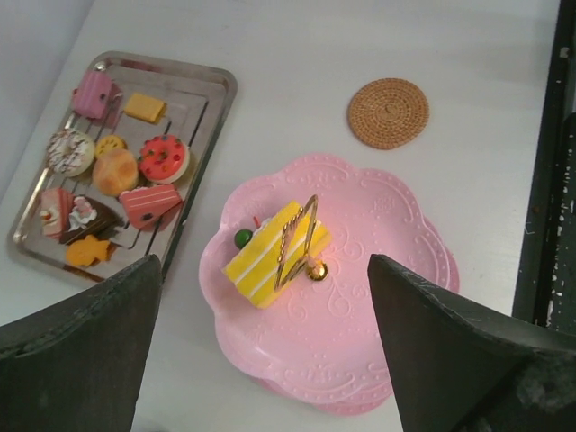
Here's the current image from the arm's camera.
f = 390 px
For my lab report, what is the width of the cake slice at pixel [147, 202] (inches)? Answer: My estimate is 1.8 inches.
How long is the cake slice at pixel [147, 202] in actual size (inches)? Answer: Estimated 2.8 inches.
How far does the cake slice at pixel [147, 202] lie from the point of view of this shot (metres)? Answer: 0.502 metres from the camera.
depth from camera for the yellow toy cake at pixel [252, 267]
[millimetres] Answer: That's 240 millimetres.
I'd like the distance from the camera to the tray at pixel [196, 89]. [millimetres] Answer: Approximately 571 millimetres.
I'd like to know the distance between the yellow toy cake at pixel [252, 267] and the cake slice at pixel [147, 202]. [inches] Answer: That's roughly 12.0 inches.
